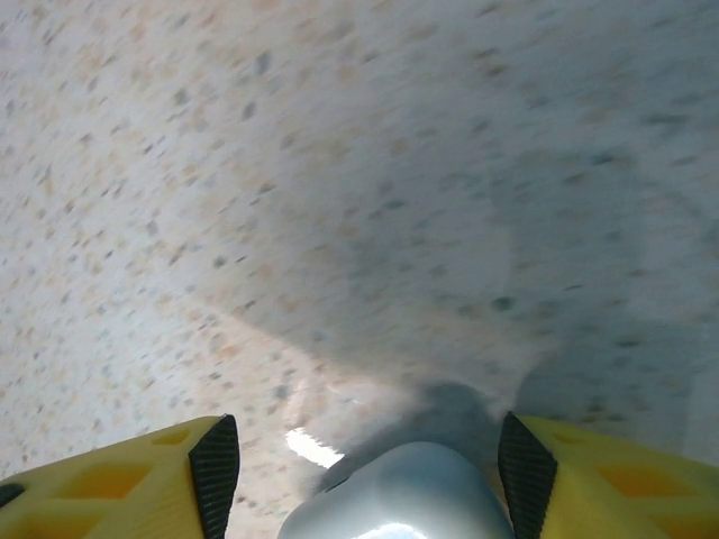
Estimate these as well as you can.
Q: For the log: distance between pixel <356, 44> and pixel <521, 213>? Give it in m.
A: 0.052
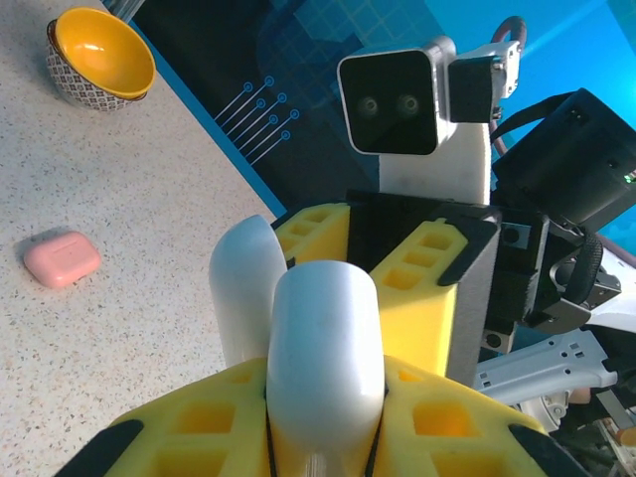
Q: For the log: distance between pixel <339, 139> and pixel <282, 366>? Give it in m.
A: 0.680
